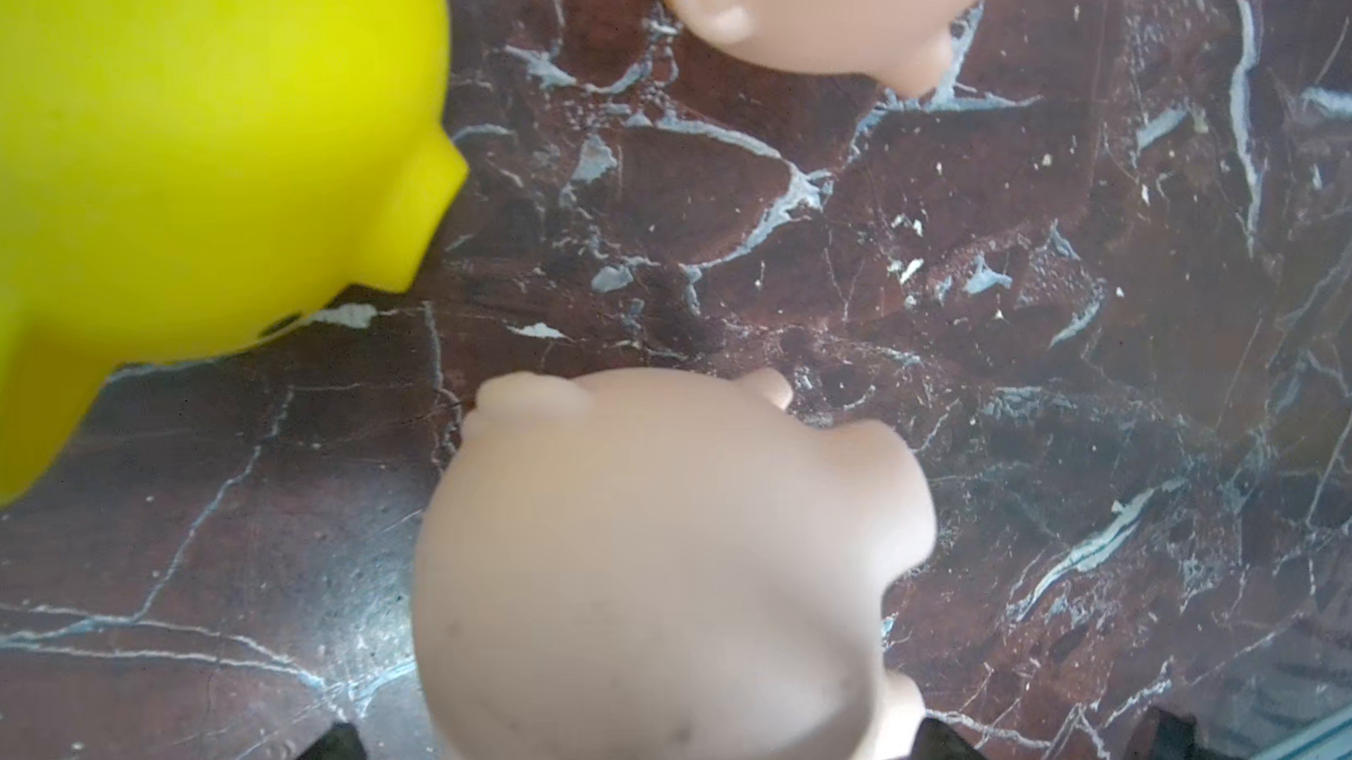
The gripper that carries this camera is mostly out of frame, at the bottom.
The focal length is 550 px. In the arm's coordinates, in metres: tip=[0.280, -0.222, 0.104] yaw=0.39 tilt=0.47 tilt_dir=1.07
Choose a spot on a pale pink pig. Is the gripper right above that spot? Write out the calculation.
Pale pink pig: at (659, 622)
Going straight down, the gripper lands at: (635, 743)
Error right in the image ≈ 0.000 m
Error up in the image ≈ 0.026 m
Image right, in the arm's axes = (cos(yaw), sin(yaw)) = (cos(0.39), sin(0.39)) = (0.925, 0.380)
Image up, in the arm's axes = (-sin(yaw), cos(yaw)) = (-0.380, 0.925)
Move = error right × image right + error up × image up = 0.000 × (0.925, 0.380) + 0.026 × (-0.380, 0.925) = (-0.010, 0.024) m
Target = tip + move = (0.280, -0.222) + (-0.010, 0.024) = (0.270, -0.198) m
Distance to move = √((-0.010)² + 0.024²) = 0.026 m
Lined up (within 0.02 m)? 0.026 ≥ 0.02, so no
